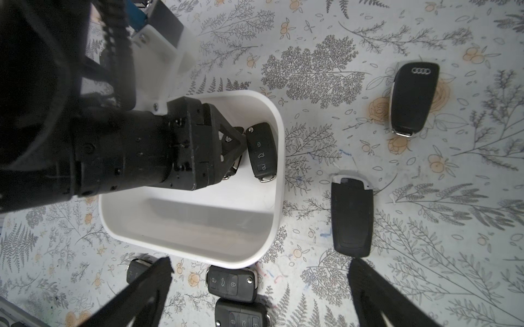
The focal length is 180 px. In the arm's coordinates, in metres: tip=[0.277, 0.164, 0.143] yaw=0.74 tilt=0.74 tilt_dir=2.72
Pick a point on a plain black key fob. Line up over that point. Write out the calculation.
Plain black key fob: at (417, 75)
Going straight down, the gripper lands at: (298, 232)
Offset right in the image ≈ 0.125 m
Offset up in the image ≈ 0.147 m
Image right, in the arm's axes = (cos(yaw), sin(yaw)) = (cos(0.74), sin(0.74)) = (0.738, 0.674)
Image up, in the arm's axes = (-sin(yaw), cos(yaw)) = (-0.674, 0.738)
Move = offset right × image right + offset up × image up = 0.125 × (0.738, 0.674) + 0.147 × (-0.674, 0.738) = (-0.007, 0.193) m
Goal = tip + move = (0.277, 0.164) + (-0.007, 0.193) = (0.270, 0.357) m
Distance to move = √((-0.007)² + 0.193²) = 0.193 m
Lined up before the move (within 0.02 m)? 0.193 ≥ 0.02, so no
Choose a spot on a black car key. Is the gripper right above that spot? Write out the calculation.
Black car key: at (230, 284)
Going straight down, the gripper lands at: (298, 232)
Offset right in the image ≈ -0.080 m
Offset up in the image ≈ -0.058 m
Image right, in the arm's axes = (cos(yaw), sin(yaw)) = (cos(0.74), sin(0.74)) = (0.738, 0.674)
Image up, in the arm's axes = (-sin(yaw), cos(yaw)) = (-0.674, 0.738)
Move = offset right × image right + offset up × image up = -0.080 × (0.738, 0.674) + (-0.058) × (-0.674, 0.738) = (-0.020, -0.097) m
Goal = tip + move = (0.277, 0.164) + (-0.020, -0.097) = (0.257, 0.067) m
Distance to move = √((-0.020)² + (-0.097)²) = 0.099 m
Lined up (within 0.02 m)? 0.099 ≥ 0.02, so no
